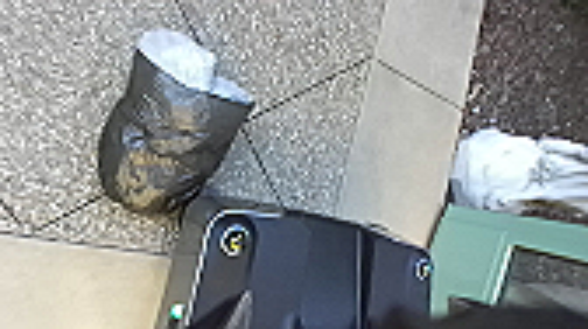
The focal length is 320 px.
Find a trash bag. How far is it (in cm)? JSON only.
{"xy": [183, 110], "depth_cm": 62.9}
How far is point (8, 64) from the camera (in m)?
0.66
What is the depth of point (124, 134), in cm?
67.9
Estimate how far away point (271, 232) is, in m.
0.65
